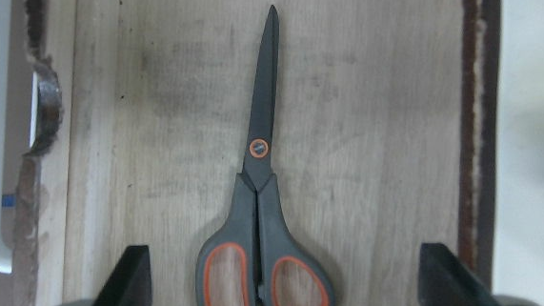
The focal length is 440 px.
Query: Robot self-check: advance 20cm in gripper direction; still short of the scissors @ (262, 183)?
1: No 2: Yes
Result: 1
Query: How much should the claw move across and up or down to aim at the scissors @ (262, 183)? Report lengths in cm.
Result: left: 0.4cm / up: 1.9cm
